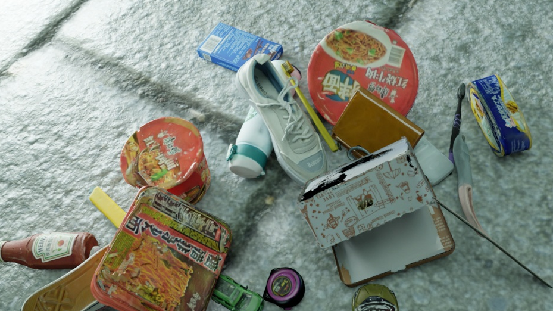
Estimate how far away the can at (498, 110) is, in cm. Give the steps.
Opposite edges: (481, 78), (515, 152)
True size across the view ~ 13.6 cm
Apparent size = sqrt((515 - 481)**2 + (152 - 78)**2) = 81 px
Focal length ~ 550 px
Depth = focal length * true size / apparent size = 550 * 13.6 / 81 = 92.3 cm
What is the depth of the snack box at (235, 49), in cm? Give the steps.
Opposite edges: (210, 33), (278, 58)
True size across the view ~ 14.6 cm
Apparent size = sqrt((278 - 210)**2 + (58 - 33)**2) = 72 px
Depth = focal length * true size / apparent size = 550 * 14.6 / 72 = 111.5 cm
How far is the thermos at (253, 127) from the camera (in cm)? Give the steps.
Opposite edges: (283, 60), (240, 177)
True size across the view ~ 22.2 cm
Apparent size = sqrt((283 - 240)**2 + (177 - 60)**2) = 125 px
Depth = focal length * true size / apparent size = 550 * 22.2 / 125 = 97.7 cm
